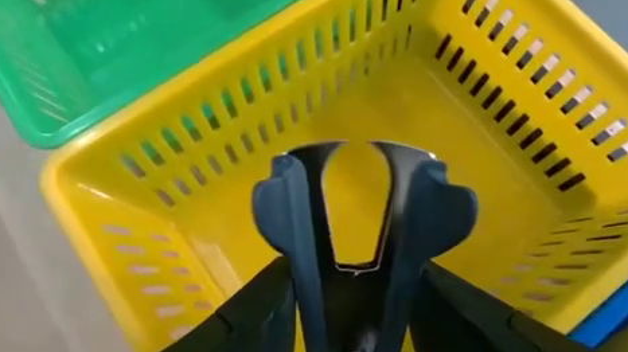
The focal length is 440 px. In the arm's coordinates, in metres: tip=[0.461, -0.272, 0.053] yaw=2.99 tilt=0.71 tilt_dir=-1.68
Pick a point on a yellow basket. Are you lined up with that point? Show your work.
Yellow basket: pixel (550, 169)
Spot straight below the gripper: (357, 271)
Gap right in the image: about 0.075 m
Gap up in the image: about 0.045 m
Image right, in the arm's axes = (cos(yaw), sin(yaw)) = (cos(2.99), sin(2.99)) = (-0.989, 0.151)
Image up, in the arm's axes = (-sin(yaw), cos(yaw)) = (-0.151, -0.989)
Move = gap right * image right + gap up * image up = 0.075 * (-0.989, 0.151) + 0.045 * (-0.151, -0.989) = (-0.081, -0.033) m
Target = tip + move = (0.461, -0.272) + (-0.081, -0.033) = (0.380, -0.305) m
Length of the move = sqrt((-0.081)^2 + (-0.033)^2) = 0.087 m
Lined up (within 0.02 m)? 0.087 >= 0.02, so no
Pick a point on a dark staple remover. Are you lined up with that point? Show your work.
Dark staple remover: pixel (354, 311)
Spot straight below the gripper: (357, 271)
Gap right in the image: about -0.001 m
Gap up in the image: about -0.010 m
Image right, in the arm's axes = (cos(yaw), sin(yaw)) = (cos(2.99), sin(2.99)) = (-0.989, 0.151)
Image up, in the arm's axes = (-sin(yaw), cos(yaw)) = (-0.151, -0.989)
Move = gap right * image right + gap up * image up = -0.001 * (-0.989, 0.151) + (-0.010) * (-0.151, -0.989) = (0.002, 0.010) m
Target = tip + move = (0.461, -0.272) + (0.002, 0.010) = (0.463, -0.262) m
Length of the move = sqrt(0.002^2 + 0.010^2) = 0.010 m
Lined up (within 0.02 m)? 0.010 < 0.02, so yes
